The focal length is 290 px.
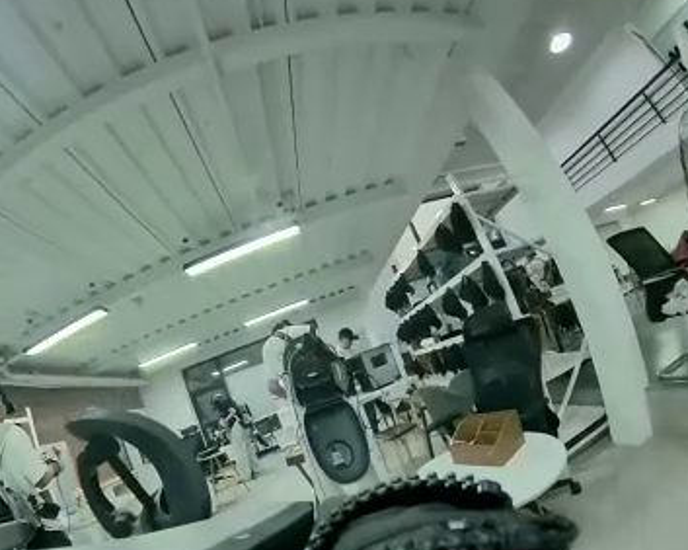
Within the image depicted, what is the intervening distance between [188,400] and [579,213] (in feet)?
18.355

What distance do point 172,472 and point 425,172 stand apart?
3496 mm

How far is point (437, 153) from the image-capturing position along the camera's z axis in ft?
9.658

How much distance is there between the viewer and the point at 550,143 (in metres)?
6.097

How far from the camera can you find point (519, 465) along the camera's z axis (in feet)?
2.182

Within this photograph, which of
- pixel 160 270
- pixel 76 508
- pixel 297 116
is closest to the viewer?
pixel 76 508

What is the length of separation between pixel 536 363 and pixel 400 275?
1837 mm

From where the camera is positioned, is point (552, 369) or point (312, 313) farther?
point (312, 313)

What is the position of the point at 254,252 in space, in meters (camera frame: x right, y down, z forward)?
(-1.153, -0.317, 3.801)

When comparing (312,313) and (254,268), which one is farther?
(312,313)

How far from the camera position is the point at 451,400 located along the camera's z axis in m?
1.673

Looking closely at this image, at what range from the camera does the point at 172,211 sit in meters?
2.496

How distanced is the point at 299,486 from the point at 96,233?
3.472 meters

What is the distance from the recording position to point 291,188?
3.006 m

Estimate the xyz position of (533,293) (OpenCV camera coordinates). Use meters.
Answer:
(1.212, 0.067, 1.755)

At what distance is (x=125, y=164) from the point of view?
182.6 cm

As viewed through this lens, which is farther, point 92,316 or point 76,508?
point 92,316

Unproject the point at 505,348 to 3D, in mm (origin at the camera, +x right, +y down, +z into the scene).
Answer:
(952, 385, 1581)

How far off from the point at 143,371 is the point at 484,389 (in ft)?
16.894

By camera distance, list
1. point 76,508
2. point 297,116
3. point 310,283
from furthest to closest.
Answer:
point 310,283, point 297,116, point 76,508

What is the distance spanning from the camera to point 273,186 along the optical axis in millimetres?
2850

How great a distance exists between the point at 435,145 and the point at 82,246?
3423 mm

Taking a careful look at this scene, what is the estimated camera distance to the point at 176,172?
215.0 cm
